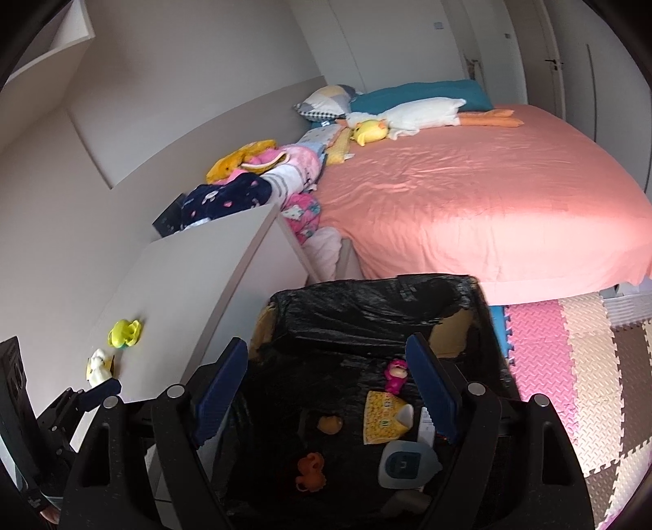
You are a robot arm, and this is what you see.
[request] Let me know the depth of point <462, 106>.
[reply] 107 cm from the camera.
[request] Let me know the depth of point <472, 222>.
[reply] 66 cm from the camera.
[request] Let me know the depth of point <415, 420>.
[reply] 35 cm from the camera.
